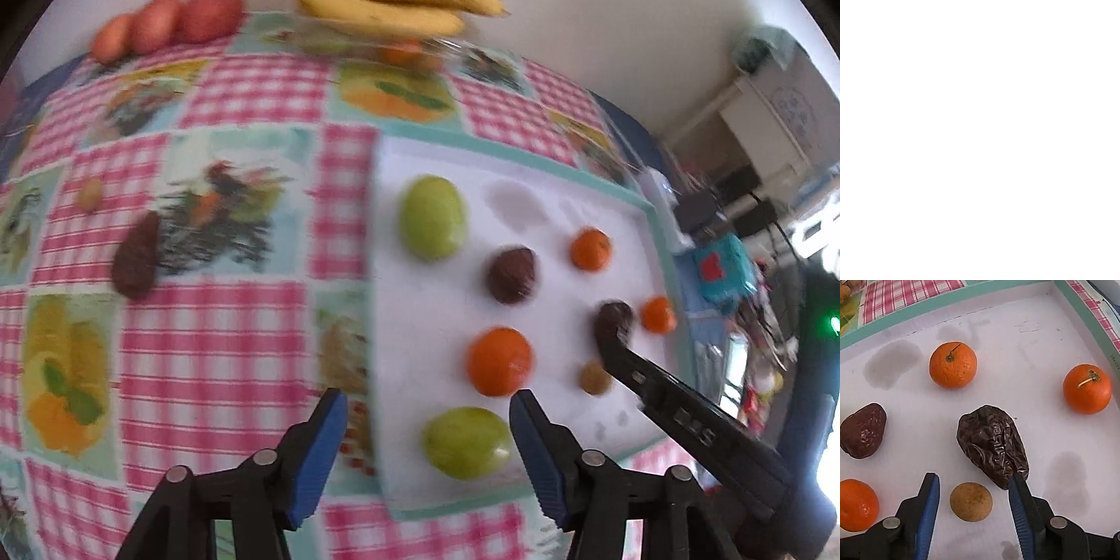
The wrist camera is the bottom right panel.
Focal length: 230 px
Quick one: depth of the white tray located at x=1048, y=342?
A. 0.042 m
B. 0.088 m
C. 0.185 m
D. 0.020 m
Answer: C
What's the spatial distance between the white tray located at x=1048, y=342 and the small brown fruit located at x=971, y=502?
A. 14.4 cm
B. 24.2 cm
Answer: A
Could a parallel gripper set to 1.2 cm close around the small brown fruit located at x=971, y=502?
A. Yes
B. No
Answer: B
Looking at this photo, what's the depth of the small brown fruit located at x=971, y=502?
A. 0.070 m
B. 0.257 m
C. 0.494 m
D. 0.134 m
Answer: D
